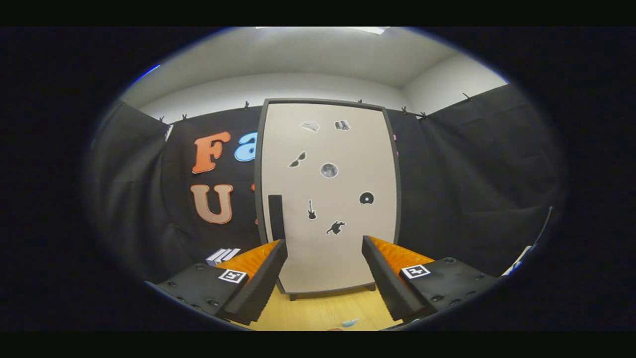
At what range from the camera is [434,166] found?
1052mm

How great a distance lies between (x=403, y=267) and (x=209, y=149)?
1109mm

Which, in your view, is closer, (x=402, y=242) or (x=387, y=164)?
(x=387, y=164)

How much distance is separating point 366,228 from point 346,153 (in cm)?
23.7

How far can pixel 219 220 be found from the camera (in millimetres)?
771

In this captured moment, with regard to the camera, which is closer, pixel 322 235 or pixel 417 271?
pixel 417 271

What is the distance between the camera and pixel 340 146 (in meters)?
0.422

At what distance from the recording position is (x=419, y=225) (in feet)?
3.299

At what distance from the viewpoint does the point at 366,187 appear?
0.421 metres

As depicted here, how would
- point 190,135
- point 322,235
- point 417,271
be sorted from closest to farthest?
1. point 417,271
2. point 322,235
3. point 190,135

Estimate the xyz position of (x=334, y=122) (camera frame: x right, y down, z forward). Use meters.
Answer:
(0.035, -0.207, 0.430)

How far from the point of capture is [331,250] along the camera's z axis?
15.79 inches

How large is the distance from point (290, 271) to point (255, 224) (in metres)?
0.497

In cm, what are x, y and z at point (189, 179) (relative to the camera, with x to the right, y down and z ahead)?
(-81.8, -4.5, 75.9)

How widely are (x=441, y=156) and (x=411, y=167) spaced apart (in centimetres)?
30.3

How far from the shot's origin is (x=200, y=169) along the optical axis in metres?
0.786

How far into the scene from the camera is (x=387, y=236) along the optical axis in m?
0.422

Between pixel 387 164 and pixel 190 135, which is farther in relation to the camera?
pixel 190 135

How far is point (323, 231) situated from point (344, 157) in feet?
0.746

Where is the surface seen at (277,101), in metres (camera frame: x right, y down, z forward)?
(-0.135, -0.291, 0.419)

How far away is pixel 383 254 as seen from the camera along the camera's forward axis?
4.18 inches

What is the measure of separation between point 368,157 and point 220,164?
0.824m

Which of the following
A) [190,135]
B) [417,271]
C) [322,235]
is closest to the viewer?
[417,271]
